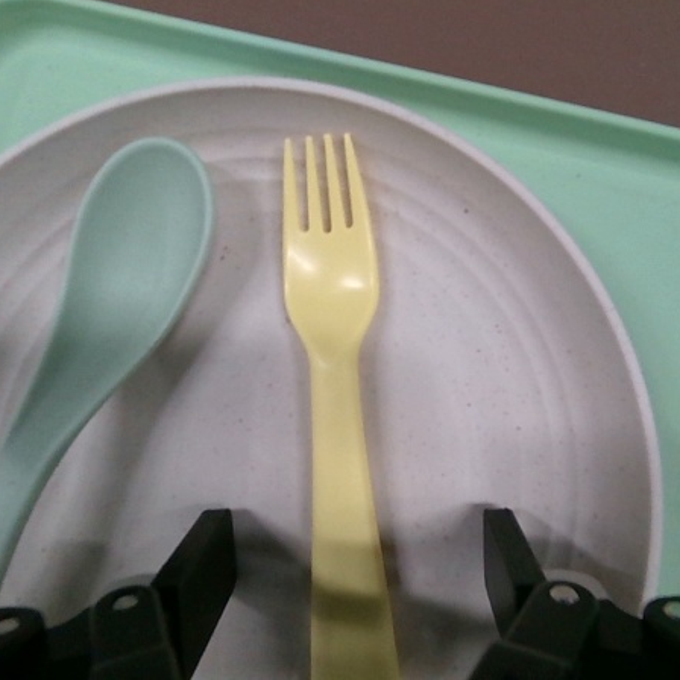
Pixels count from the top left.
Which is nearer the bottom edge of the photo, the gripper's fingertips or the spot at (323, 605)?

the spot at (323, 605)

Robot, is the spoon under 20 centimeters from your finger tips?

yep

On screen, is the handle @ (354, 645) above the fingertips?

nope

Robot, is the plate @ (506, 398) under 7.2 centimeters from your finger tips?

yep

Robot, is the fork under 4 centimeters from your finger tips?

nope

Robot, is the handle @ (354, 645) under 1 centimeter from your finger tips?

nope

